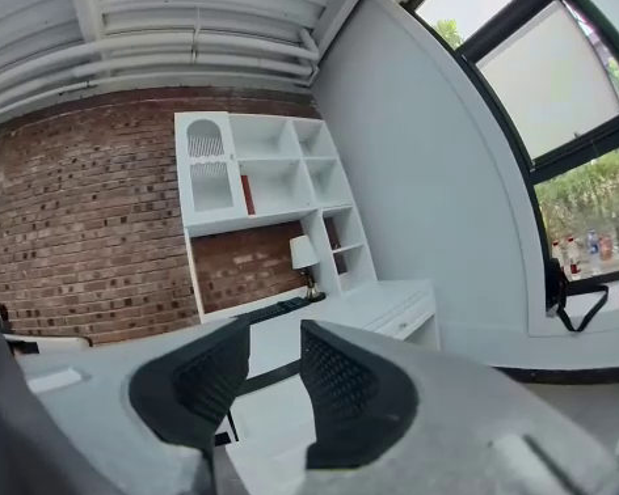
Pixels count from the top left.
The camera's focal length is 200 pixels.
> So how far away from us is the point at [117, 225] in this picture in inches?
31.0
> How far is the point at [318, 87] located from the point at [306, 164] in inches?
44.3
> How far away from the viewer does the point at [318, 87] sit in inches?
60.7
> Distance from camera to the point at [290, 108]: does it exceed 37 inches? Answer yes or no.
yes
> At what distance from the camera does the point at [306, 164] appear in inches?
43.4
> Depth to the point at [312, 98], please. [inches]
65.0
